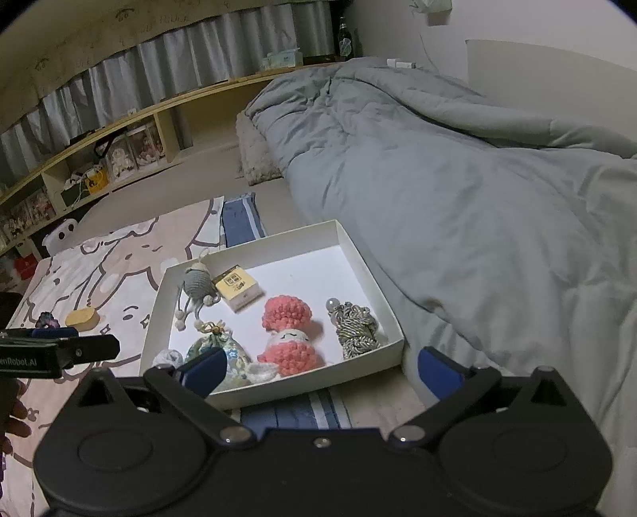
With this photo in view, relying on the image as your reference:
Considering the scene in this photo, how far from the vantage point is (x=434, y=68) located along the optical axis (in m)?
0.81

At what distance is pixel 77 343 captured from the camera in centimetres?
14.8

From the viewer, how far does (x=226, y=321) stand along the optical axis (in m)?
0.42

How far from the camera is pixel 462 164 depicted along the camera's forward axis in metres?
0.40

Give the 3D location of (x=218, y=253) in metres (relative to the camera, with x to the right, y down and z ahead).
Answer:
(-0.180, -0.038, 0.480)

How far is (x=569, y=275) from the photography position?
0.21m

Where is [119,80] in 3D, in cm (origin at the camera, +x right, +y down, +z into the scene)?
(-108.2, -103.0, 101.1)

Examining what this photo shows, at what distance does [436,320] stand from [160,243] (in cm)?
64.0

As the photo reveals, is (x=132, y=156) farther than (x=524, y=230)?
Yes

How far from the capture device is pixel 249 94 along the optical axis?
4.110ft

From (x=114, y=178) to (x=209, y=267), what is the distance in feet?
3.77

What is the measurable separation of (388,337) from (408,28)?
116.4cm

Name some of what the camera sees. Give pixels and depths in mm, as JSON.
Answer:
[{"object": "blue striped cloth", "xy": [239, 221], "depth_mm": 652}, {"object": "tray", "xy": [360, 263], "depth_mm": 405}]

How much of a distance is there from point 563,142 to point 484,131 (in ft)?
0.59

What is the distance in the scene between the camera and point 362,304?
1.333 ft

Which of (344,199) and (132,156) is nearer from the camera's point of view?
(344,199)

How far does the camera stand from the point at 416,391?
0.30 meters

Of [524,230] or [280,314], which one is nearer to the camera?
[524,230]
